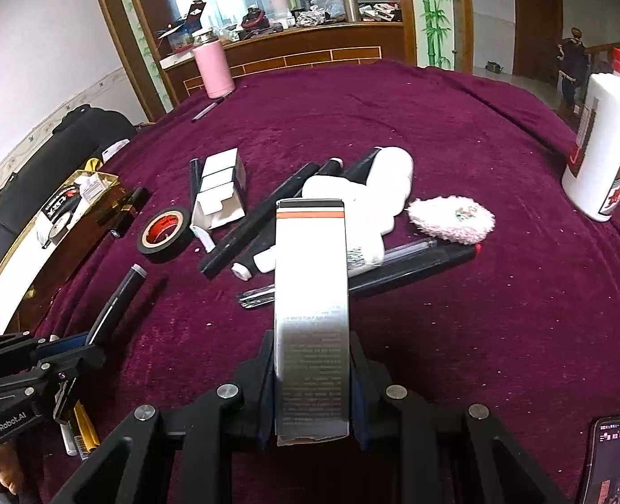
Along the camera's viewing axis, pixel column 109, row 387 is 154 millimeters out.
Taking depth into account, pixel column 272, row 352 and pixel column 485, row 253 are 169 millimeters apart.
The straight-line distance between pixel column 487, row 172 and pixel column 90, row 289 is 437 millimeters.
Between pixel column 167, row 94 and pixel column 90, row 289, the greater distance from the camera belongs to pixel column 167, row 94.
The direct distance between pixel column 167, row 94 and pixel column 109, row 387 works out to 1797 millimeters.
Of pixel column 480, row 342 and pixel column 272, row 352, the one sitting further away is pixel column 480, row 342.
